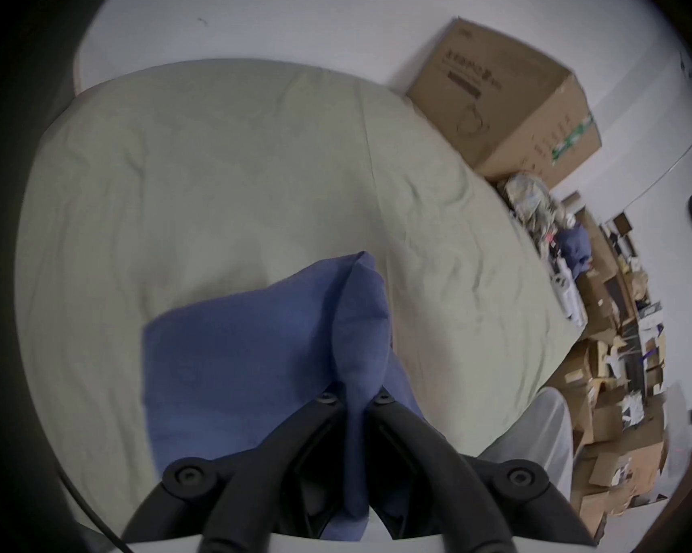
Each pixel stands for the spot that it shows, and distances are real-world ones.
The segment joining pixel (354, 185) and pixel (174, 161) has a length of two hundred seventy-five millimetres.
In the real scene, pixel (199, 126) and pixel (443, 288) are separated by four hundred eighty-two millimetres, point to point.
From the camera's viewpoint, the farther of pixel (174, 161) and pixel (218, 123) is pixel (218, 123).
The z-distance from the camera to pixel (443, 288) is three hundred two millimetres.
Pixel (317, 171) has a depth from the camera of three hundred twenty-one millimetres.
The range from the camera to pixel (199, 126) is two hundred eighty-eight millimetres.
